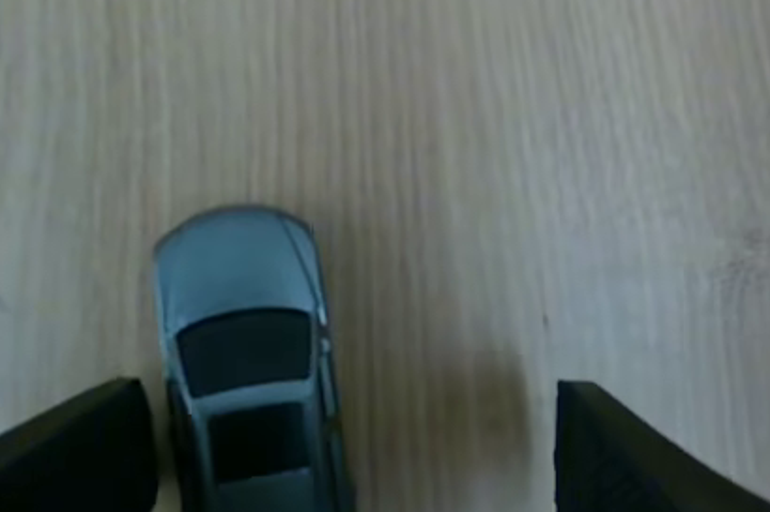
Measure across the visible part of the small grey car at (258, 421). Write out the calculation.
Actual size ≈ 2.5 cm
Endpoints: (172, 431), (338, 413)
Apparent size = √((338 - 172)² + (431 - 413)²) = 167 px
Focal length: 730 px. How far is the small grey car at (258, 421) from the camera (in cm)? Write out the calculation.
Depth = focal length × actual size / apparent size = 730 × 2.5 / 167 = 10.9 cm
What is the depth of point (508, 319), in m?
0.14
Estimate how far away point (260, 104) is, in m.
0.13
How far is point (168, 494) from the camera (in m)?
0.12
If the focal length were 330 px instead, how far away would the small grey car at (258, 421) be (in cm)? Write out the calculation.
Depth = focal length × actual size / apparent size = 330 × 2.5 / 167 = 4.9 cm
